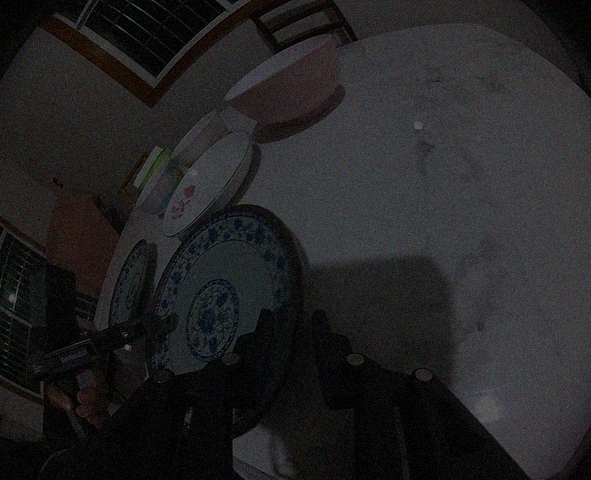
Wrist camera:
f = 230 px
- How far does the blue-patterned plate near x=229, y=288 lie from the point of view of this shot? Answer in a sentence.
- In this image, the depth of the blue-patterned plate near x=229, y=288 is roughly 177 millimetres.
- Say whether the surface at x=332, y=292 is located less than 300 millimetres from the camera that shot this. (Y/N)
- Y
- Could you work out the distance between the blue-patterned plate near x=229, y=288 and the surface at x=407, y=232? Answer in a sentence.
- The real-world distance between the blue-patterned plate near x=229, y=288 and the surface at x=407, y=232 is approximately 136 millimetres.
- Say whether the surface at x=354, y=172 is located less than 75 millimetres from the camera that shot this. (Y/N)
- N
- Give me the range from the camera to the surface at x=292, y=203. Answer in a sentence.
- The surface at x=292, y=203 has a depth from the camera of 188 millimetres.
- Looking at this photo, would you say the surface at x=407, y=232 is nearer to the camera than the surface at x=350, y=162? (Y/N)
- Y
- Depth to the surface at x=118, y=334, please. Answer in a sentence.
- The surface at x=118, y=334 is at a depth of 146 millimetres.
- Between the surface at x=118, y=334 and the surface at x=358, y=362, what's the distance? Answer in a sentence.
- The surface at x=118, y=334 and the surface at x=358, y=362 sit about 191 millimetres from each other.
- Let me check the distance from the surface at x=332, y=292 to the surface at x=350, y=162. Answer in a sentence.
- The distance from the surface at x=332, y=292 to the surface at x=350, y=162 is 108 millimetres.
